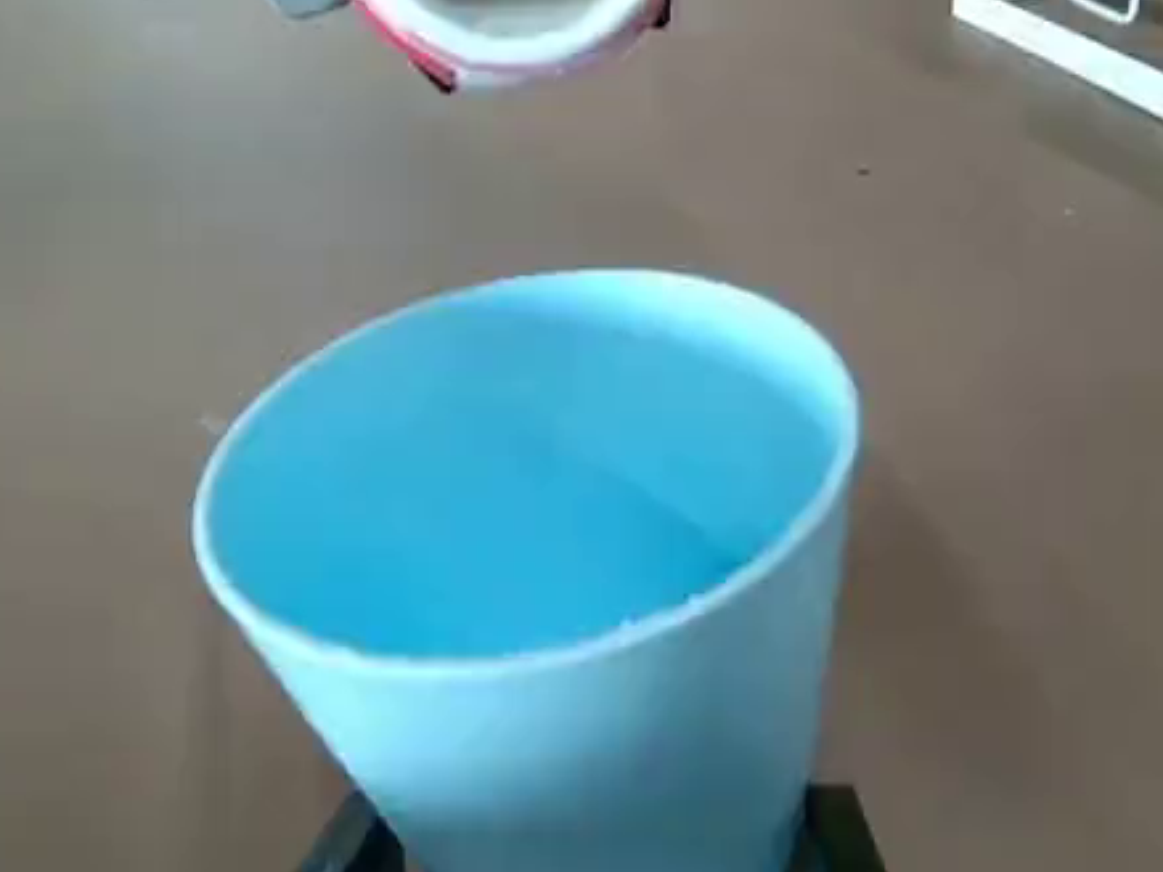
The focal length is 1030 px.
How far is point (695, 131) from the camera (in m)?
0.402
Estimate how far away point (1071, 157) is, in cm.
34.5
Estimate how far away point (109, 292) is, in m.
0.357
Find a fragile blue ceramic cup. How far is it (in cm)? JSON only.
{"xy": [544, 616], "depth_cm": 17.3}
